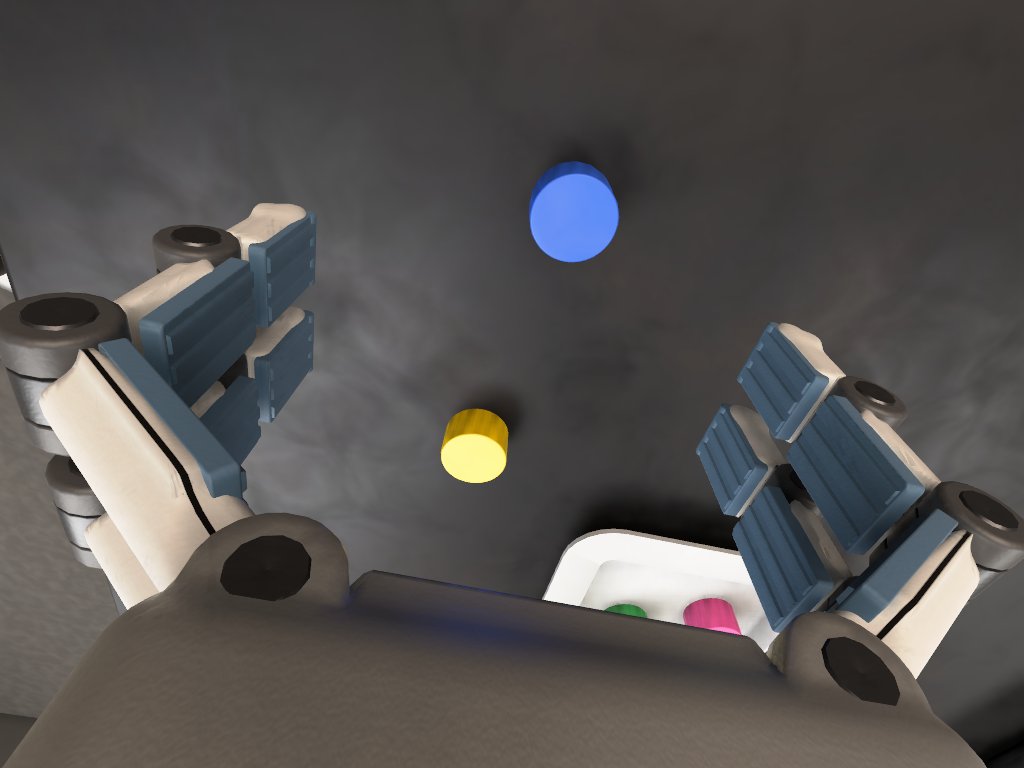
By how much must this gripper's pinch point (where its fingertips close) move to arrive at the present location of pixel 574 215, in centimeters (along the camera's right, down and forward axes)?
(2.6, -7.2, 11.0)

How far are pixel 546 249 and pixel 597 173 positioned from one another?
45mm

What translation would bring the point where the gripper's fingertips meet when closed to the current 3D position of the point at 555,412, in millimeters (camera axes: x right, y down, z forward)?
(25, 31, 212)

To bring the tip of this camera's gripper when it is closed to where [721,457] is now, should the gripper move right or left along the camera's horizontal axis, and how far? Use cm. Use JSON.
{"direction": "right", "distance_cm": 5.5}

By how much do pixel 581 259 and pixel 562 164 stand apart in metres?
0.05

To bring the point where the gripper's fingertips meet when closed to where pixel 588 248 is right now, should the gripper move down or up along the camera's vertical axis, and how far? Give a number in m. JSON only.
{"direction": "up", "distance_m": 0.058}

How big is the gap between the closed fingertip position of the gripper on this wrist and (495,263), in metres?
0.17

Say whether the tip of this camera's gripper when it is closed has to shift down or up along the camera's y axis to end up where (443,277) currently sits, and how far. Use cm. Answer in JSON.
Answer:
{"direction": "up", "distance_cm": 5.2}

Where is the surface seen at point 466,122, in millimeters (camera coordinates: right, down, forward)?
(-23, -131, 262)

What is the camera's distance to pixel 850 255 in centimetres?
29.2

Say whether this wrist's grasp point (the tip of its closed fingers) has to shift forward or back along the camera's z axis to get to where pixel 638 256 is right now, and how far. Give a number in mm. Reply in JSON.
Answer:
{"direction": "forward", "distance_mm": 149}

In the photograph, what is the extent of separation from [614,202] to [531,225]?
42 mm

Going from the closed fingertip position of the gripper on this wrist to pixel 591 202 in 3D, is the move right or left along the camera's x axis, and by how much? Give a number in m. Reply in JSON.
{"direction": "right", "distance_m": 0.034}

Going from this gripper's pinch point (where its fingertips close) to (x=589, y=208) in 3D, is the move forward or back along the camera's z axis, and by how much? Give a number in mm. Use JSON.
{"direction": "forward", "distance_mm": 108}

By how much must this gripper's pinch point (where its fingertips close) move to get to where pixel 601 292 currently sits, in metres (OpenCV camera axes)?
(0.048, -0.043, 0.162)

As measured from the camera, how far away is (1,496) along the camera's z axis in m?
1.59

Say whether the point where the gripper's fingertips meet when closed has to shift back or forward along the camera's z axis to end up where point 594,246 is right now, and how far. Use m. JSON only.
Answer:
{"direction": "forward", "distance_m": 0.118}

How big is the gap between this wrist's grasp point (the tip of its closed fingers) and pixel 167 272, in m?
0.09

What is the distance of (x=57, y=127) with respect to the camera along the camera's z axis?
0.27 metres

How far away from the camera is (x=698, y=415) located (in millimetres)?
358
